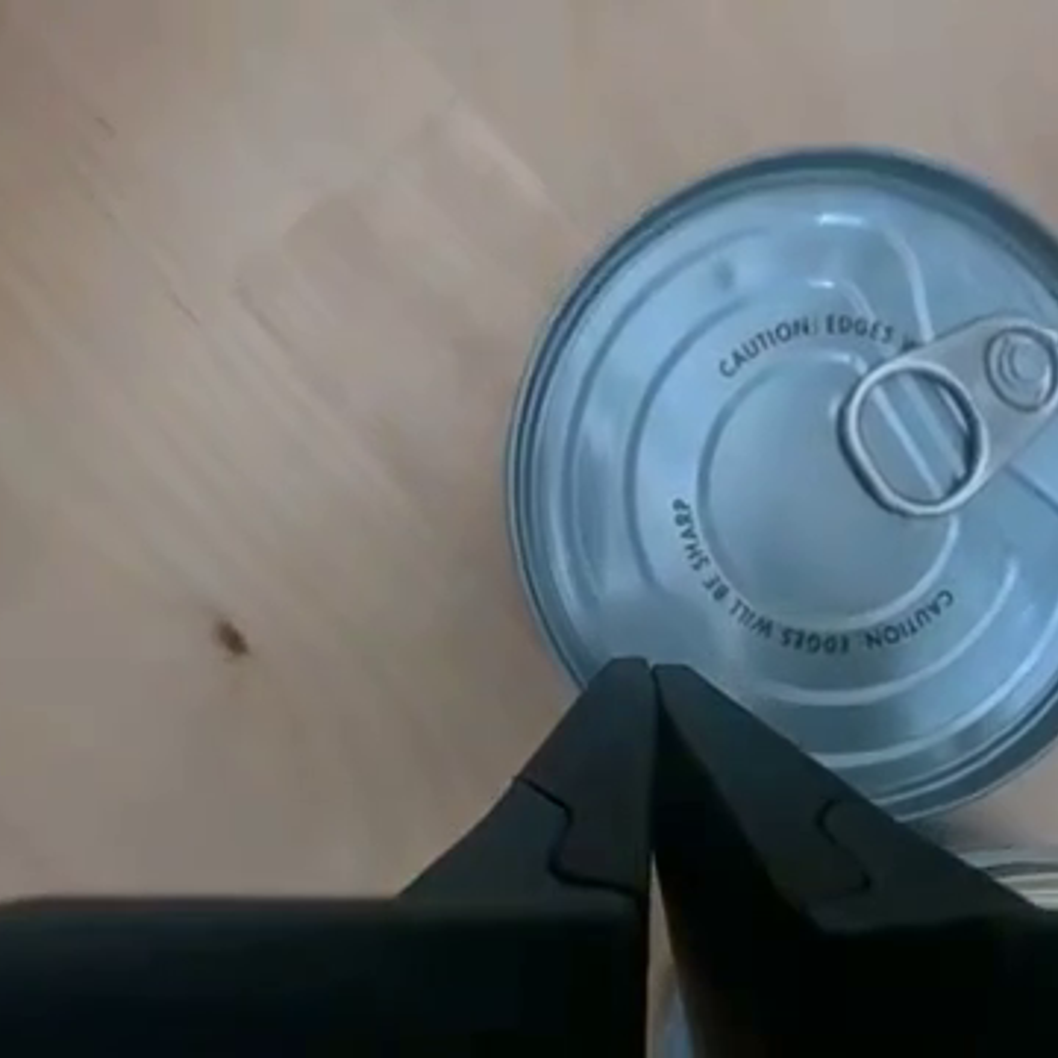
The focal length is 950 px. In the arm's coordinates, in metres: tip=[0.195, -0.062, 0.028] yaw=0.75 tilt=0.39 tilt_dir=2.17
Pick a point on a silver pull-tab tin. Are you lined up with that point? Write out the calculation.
Silver pull-tab tin: at (836, 468)
Going straight down, the gripper lands at: (619, 653)
Error right in the picture ~ 0.033 m
Error up in the picture ~ 0.029 m
Picture right, in the arm's axes = (cos(yaw), sin(yaw)) = (cos(0.75), sin(0.75)) = (0.732, 0.682)
Picture up, in the arm's axes = (-sin(yaw), cos(yaw)) = (-0.682, 0.732)
Move = error right * picture right + error up * picture up = 0.033 * (0.732, 0.682) + 0.029 * (-0.682, 0.732) = (0.004, 0.044) m
Target = tip + move = (0.195, -0.062) + (0.004, 0.044) = (0.199, -0.018) m
Length of the move = sqrt(0.004**2 + 0.044**2) = 0.044 m
Lined up (within 0.02 m)? 0.044 >= 0.02, so no
